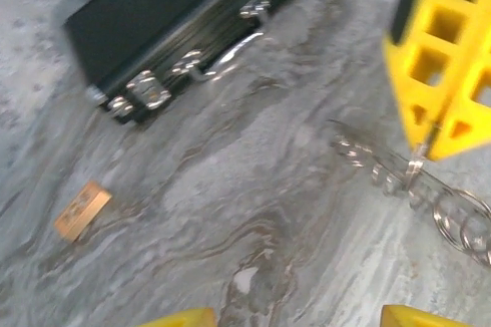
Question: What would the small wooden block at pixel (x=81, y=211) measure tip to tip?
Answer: about 60 millimetres

